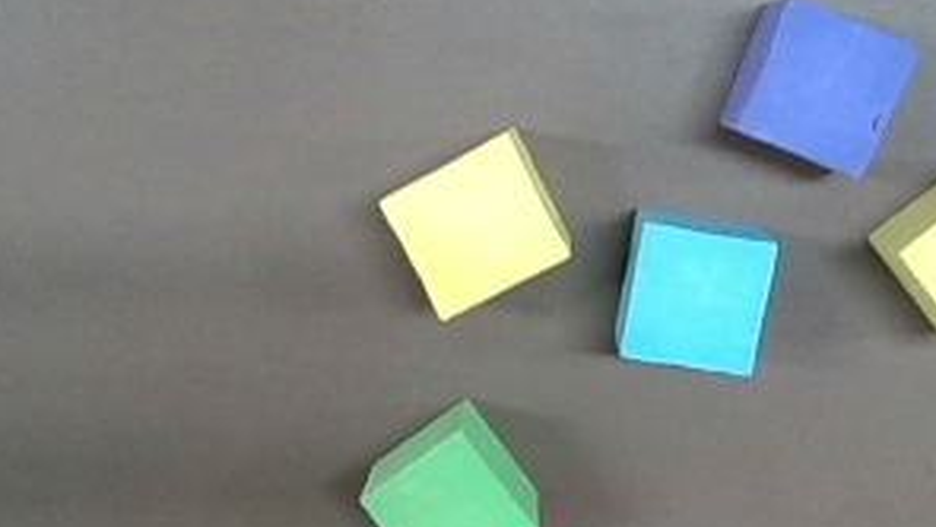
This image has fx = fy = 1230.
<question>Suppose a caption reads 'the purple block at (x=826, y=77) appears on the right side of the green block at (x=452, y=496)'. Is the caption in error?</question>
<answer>no</answer>
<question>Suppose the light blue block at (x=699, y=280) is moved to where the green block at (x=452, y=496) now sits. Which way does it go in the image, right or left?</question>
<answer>left</answer>
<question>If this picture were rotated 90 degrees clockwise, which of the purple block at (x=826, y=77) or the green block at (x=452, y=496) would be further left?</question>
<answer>the green block</answer>
